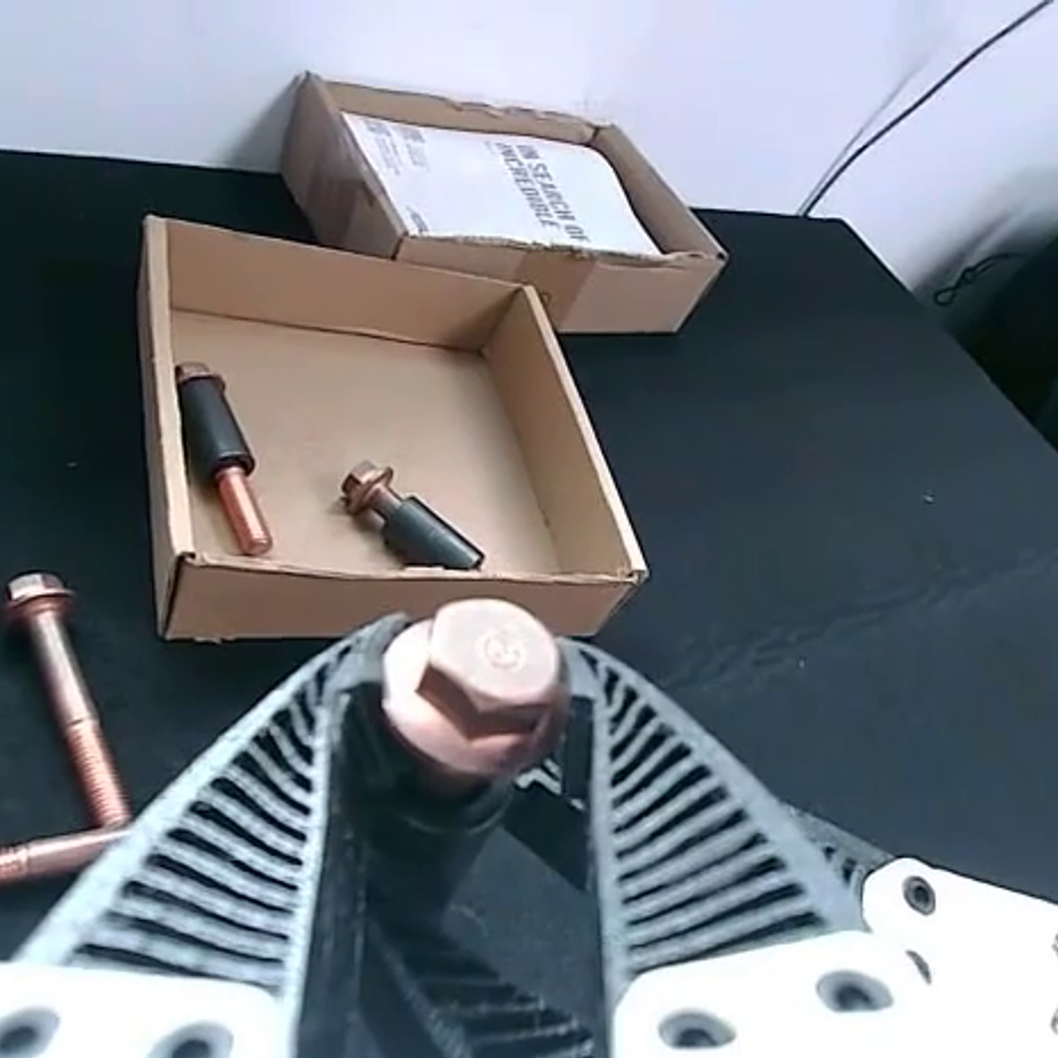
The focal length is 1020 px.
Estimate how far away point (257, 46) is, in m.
0.489
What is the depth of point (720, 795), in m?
0.100
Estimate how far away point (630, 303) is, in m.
0.539
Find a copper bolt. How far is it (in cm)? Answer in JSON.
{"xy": [44, 857], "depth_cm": 26.7}
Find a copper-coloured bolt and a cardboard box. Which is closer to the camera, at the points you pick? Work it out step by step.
Copper-coloured bolt: at (39, 602), depth ≈ 30.4 cm
Cardboard box: at (427, 373), depth ≈ 45.8 cm
Depths: 30.4 < 45.8
Answer: copper-coloured bolt
